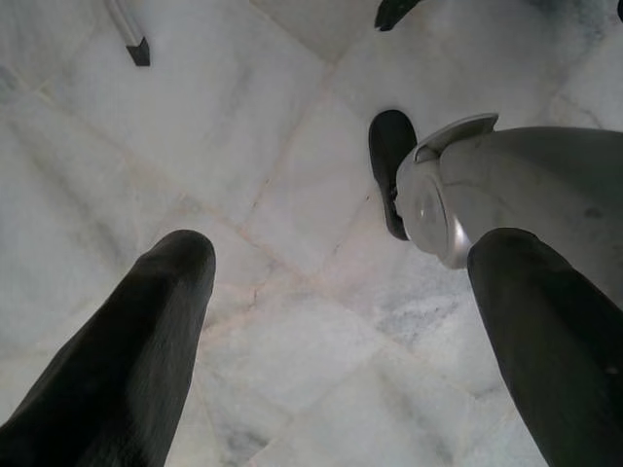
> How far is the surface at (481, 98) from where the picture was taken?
54.4 centimeters
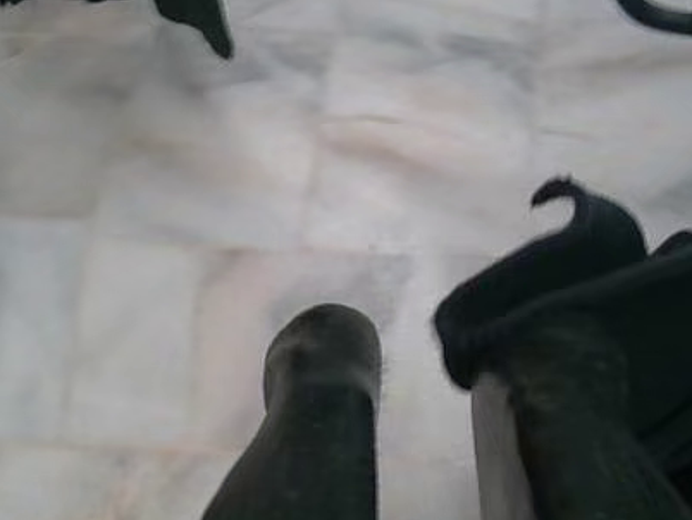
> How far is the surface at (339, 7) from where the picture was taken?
100.5 centimeters
